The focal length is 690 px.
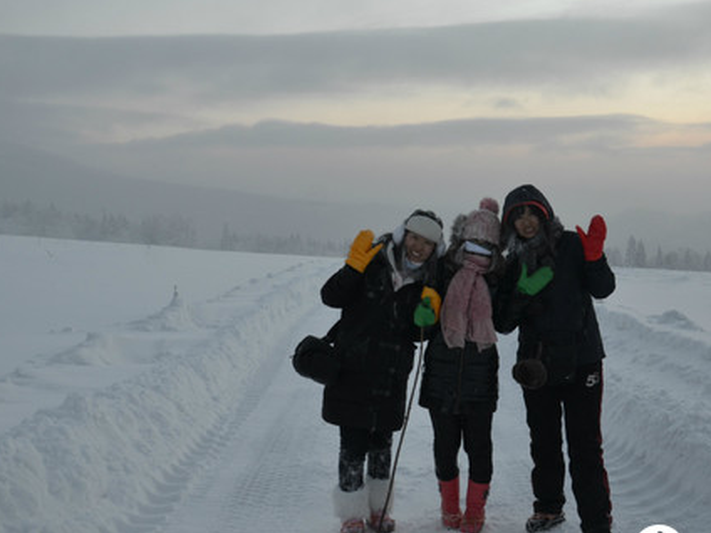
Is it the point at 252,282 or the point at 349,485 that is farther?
the point at 252,282

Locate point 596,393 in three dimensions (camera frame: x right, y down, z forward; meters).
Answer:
(1.60, 0.84, 4.47)

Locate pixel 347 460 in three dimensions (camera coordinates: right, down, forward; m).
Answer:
(-0.05, 1.32, 4.71)

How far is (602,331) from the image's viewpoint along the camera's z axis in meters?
12.4

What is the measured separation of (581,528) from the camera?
4.52 m

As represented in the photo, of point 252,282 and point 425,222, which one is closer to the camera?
point 425,222

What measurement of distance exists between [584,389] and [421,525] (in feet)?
4.95

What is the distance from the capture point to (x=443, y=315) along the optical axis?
4515mm

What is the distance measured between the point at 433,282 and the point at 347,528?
68.3 inches

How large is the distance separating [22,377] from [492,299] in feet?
21.5

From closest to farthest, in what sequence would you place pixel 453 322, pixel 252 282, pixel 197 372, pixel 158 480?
pixel 453 322
pixel 158 480
pixel 197 372
pixel 252 282

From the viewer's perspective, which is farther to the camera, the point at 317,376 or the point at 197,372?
the point at 197,372

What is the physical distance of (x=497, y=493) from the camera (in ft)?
17.8

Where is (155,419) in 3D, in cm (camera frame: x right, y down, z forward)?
(-194, 150, 692)

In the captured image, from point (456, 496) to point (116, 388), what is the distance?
4.29 meters

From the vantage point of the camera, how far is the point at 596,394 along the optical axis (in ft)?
14.7

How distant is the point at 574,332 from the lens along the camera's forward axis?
4.45 m

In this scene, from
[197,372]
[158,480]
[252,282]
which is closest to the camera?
[158,480]

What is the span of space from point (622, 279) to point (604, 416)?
20.9m

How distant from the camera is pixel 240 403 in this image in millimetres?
8366

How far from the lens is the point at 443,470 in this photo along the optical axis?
4691 millimetres

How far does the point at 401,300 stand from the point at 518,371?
2.93ft

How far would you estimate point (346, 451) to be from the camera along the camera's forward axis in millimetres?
4716
